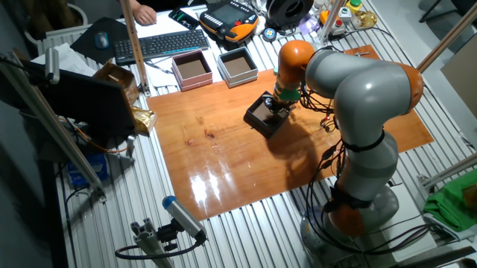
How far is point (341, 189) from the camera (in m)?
0.94
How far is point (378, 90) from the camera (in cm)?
74.7
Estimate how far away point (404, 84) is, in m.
0.76
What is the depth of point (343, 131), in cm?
82.5
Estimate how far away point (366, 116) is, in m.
0.76
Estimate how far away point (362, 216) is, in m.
0.93
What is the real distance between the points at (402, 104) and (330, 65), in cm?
22.9
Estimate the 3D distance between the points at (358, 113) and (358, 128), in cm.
4.2
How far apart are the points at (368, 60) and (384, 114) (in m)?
0.19
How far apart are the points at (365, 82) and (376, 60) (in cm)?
14.8
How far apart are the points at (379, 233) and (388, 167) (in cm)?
22.8
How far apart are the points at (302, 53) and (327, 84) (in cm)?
19.7
